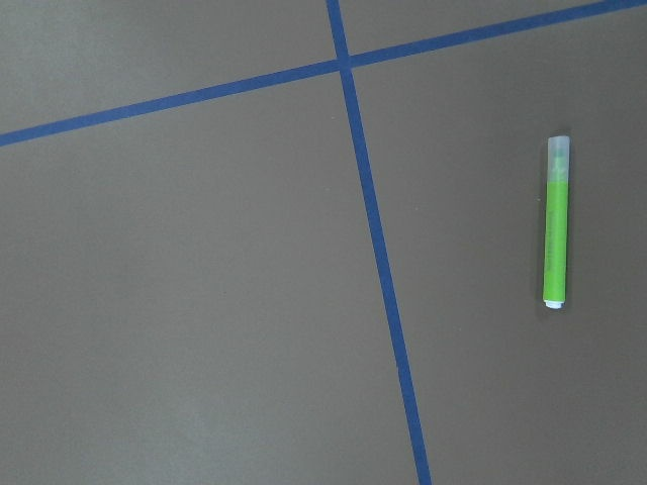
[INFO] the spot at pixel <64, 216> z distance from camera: 40.6 cm
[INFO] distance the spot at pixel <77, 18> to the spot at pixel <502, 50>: 36.0 cm
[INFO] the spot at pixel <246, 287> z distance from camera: 39.5 cm
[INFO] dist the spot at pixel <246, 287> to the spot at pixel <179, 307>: 6.0 cm
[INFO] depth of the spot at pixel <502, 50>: 37.8 cm
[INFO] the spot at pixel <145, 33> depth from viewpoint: 39.9 cm
